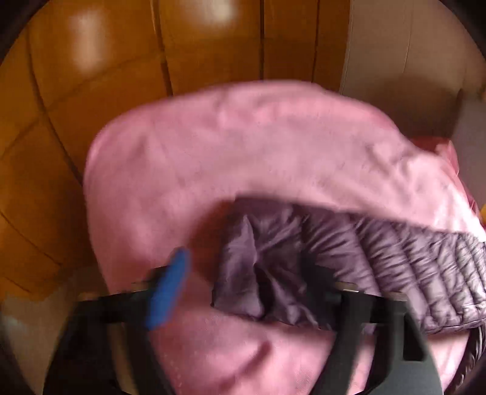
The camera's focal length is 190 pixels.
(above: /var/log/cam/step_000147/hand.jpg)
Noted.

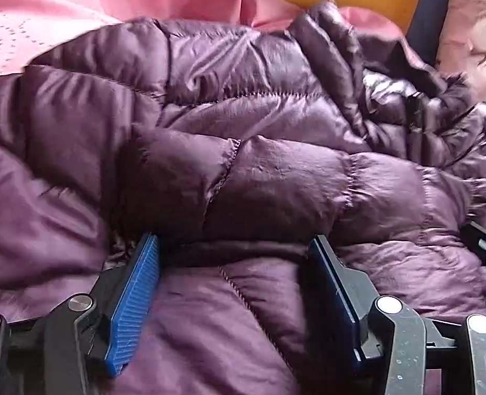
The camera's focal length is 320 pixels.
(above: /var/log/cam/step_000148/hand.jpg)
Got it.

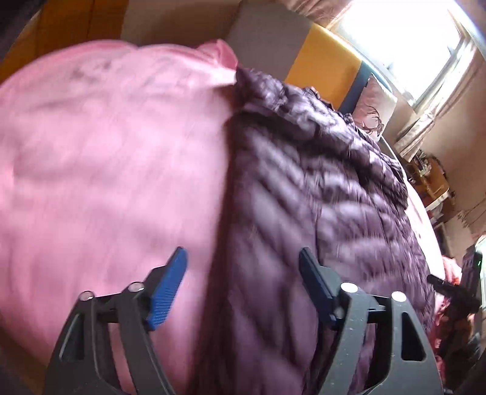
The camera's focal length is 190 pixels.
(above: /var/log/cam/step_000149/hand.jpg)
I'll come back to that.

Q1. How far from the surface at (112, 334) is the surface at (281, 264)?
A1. Roughly 5 in

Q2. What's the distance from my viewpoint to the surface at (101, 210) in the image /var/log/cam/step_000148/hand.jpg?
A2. Roughly 4 in

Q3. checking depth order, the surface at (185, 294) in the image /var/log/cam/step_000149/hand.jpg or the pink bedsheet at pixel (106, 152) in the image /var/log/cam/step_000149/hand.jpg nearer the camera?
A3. The surface at (185, 294) in the image /var/log/cam/step_000149/hand.jpg

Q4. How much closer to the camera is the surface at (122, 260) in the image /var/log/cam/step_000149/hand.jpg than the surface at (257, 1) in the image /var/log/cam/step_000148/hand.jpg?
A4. 20 in

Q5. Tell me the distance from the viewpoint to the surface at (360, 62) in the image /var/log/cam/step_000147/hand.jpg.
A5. Roughly 28 in

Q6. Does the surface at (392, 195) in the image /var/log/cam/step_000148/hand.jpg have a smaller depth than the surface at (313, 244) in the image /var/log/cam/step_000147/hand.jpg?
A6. Yes

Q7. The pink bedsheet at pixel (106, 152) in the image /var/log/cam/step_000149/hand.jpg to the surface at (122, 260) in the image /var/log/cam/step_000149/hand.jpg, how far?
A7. Roughly 4 in

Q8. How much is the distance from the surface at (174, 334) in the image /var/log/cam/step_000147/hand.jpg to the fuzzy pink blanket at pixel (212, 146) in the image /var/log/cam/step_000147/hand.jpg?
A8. Roughly 9 in

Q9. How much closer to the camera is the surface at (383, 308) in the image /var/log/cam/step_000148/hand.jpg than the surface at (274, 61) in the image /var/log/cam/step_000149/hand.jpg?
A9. 27 in

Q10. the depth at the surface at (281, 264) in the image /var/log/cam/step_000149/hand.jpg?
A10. Roughly 5 in

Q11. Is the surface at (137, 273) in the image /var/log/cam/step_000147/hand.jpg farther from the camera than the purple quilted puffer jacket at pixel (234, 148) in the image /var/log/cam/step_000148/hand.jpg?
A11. Yes

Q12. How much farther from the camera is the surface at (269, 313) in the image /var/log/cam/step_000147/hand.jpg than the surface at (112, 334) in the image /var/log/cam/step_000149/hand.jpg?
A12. 2 in

